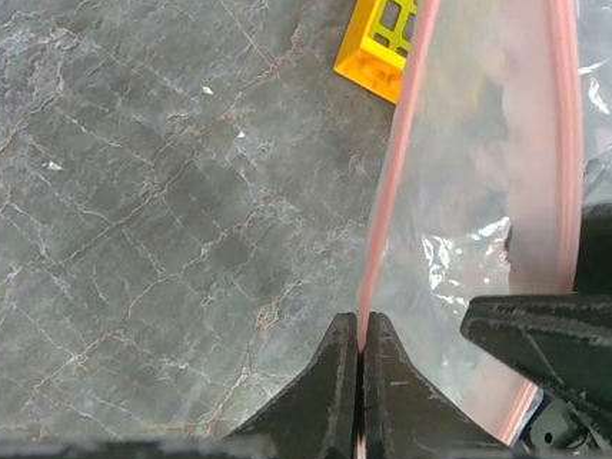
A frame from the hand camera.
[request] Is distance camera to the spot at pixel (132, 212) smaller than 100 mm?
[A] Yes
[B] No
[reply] B
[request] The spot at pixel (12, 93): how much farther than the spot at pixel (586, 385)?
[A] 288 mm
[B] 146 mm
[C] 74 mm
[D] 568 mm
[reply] B
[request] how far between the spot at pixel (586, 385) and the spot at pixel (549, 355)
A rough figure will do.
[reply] 9 mm
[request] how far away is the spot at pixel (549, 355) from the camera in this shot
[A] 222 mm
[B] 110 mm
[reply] B
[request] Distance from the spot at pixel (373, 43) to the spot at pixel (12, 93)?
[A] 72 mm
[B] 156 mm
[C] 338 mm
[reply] B
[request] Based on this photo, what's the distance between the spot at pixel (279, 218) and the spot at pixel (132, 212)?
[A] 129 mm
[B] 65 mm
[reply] B
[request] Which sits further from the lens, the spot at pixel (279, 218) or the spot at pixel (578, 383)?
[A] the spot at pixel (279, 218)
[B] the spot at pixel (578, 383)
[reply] A
